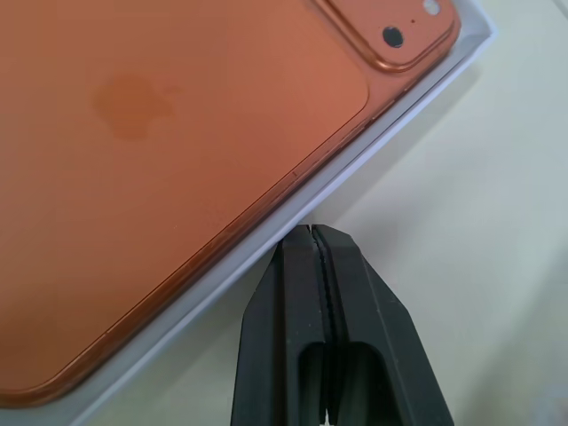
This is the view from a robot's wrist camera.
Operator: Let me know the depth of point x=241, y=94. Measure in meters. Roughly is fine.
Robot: 0.09m
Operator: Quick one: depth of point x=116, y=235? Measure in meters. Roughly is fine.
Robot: 0.07m
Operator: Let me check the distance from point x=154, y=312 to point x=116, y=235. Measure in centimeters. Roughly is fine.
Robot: 2cm
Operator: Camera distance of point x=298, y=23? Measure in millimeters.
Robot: 93mm
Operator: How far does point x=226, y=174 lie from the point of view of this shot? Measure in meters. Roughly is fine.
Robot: 0.08m
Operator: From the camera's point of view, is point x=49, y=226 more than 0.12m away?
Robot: Nope
